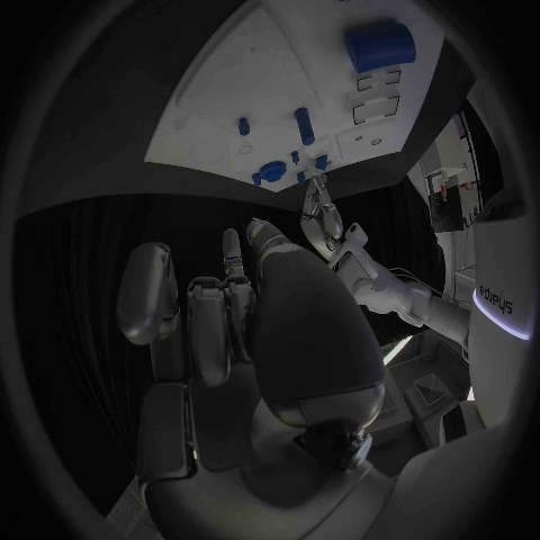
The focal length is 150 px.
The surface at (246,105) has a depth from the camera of 4.9 inches.
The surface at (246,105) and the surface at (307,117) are 2.9 inches apart.
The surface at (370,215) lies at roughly 37.7 inches from the camera.
